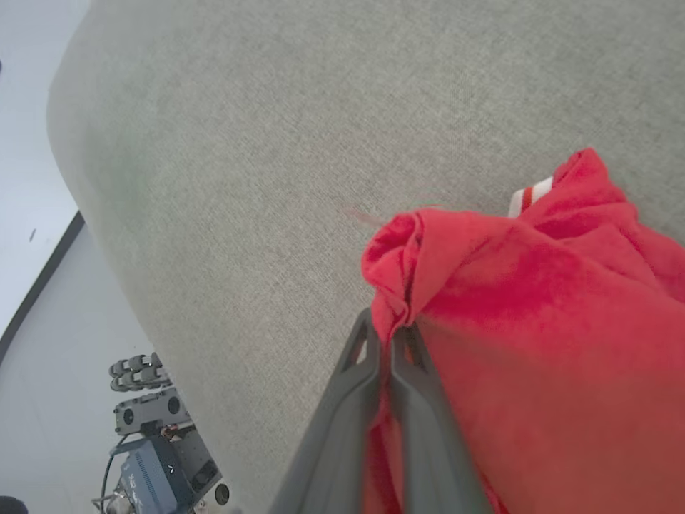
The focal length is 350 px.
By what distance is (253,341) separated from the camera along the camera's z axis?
0.216 m

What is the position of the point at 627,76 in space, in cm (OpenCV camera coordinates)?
(11.3, -7.2, 13.1)

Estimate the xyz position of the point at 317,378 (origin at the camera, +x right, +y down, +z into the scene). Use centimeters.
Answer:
(-1.3, 6.4, 18.5)

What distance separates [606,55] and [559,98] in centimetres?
2.4

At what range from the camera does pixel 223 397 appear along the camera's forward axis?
22.9cm

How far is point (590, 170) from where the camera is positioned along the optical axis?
0.123 metres

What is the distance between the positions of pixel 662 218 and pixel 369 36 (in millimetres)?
170

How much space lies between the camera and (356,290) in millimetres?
178

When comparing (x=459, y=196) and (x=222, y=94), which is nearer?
(x=459, y=196)

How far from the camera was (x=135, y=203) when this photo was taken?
317 mm

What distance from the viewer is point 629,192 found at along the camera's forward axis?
0.122 metres

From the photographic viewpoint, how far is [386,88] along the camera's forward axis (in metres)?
0.189

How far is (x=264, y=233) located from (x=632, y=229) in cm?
18.4

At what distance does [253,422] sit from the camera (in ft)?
0.691

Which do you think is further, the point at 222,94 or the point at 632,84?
the point at 222,94

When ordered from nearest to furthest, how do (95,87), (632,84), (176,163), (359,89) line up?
(632,84), (359,89), (176,163), (95,87)

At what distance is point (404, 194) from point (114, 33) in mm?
396

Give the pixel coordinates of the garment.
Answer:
[566, 320]
